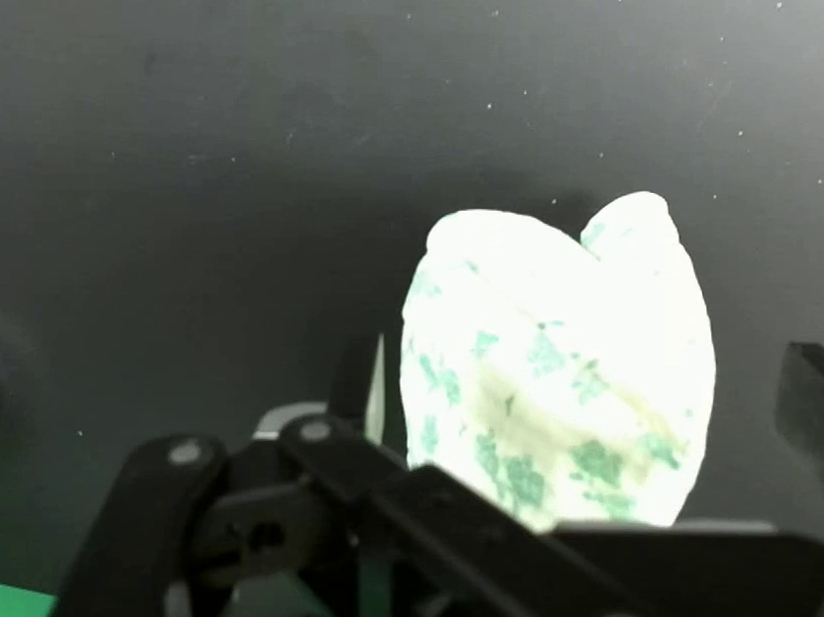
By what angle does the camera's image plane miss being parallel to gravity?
63°
